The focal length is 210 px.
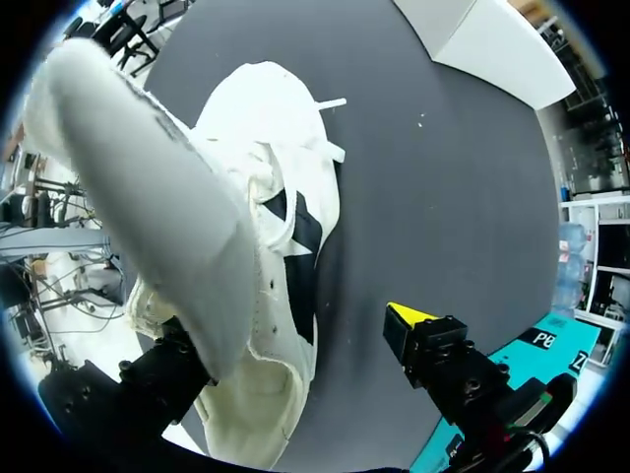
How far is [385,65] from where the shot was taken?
0.561ft

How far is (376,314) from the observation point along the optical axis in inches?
6.71

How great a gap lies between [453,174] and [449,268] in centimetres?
9.4

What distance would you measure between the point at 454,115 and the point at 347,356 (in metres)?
0.28

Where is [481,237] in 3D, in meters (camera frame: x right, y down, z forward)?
(0.181, 0.007, 0.174)

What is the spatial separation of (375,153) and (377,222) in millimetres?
61

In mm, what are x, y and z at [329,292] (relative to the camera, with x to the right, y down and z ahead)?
(12, 50, 169)

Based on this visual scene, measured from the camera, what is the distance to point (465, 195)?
173mm

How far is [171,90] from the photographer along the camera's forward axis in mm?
165

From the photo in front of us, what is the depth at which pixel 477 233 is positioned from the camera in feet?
0.57

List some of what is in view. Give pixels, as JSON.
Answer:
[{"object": "sneaker", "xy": [265, 227]}]

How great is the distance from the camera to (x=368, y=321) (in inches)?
6.71

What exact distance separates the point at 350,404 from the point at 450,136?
312mm

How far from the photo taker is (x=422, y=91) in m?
0.17

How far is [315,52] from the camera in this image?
0.17 m
